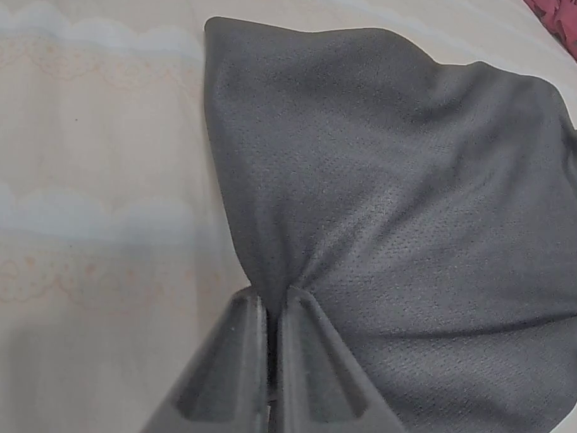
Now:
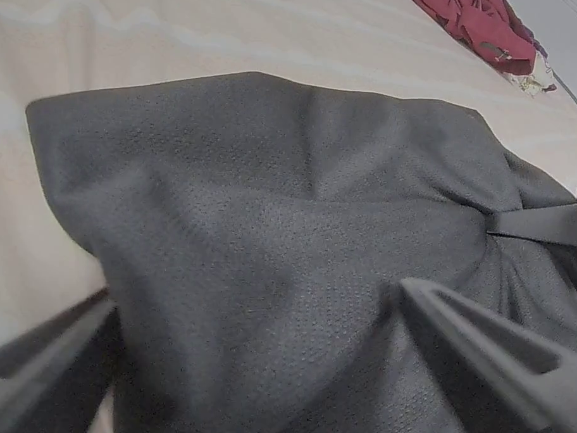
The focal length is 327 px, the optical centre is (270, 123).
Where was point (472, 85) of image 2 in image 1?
[563, 80]
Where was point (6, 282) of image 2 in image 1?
[195, 162]
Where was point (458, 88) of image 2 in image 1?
[547, 80]
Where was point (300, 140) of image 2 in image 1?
[425, 91]
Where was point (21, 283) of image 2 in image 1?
[208, 165]
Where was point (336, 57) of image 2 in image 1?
[446, 30]
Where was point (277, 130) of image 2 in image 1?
[409, 79]
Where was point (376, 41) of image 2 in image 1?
[479, 21]
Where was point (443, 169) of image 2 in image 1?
[531, 142]
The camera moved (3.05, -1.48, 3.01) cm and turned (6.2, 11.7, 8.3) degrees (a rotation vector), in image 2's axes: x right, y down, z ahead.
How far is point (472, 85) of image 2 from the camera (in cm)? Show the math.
In image 1: (563, 80)
Lens distortion: too large to triangulate
Depth ~ 37.2 cm
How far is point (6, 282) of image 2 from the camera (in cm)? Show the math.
In image 1: (195, 162)
Lens distortion: too large to triangulate
Depth ~ 7.2 cm
